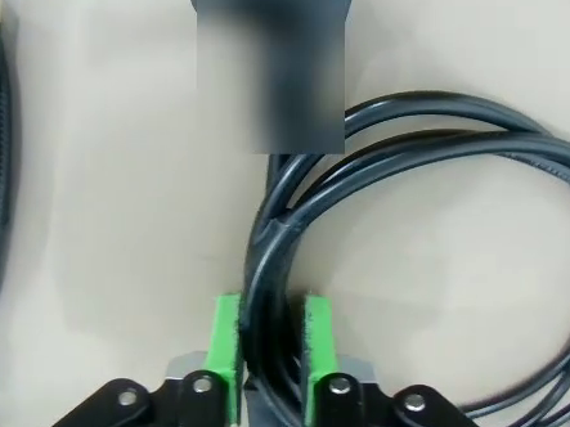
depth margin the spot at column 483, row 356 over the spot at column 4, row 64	5 cm
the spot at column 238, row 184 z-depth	14 cm
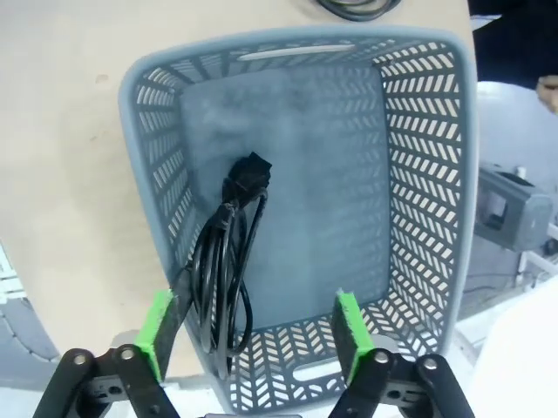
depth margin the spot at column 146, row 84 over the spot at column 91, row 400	9 cm
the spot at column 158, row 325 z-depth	11 cm
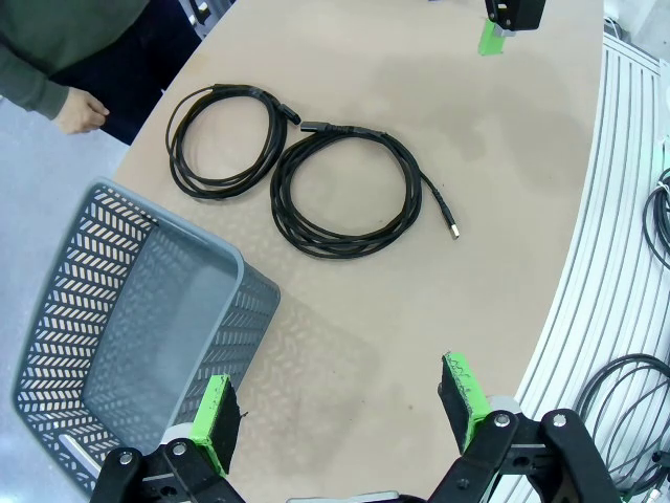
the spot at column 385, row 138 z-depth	42 cm
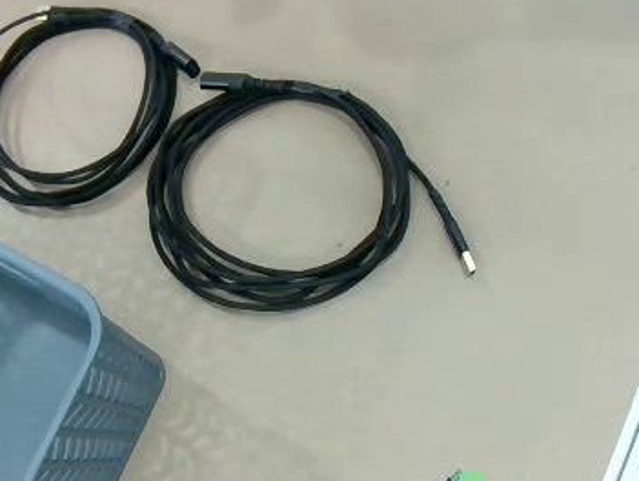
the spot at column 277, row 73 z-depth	46 cm
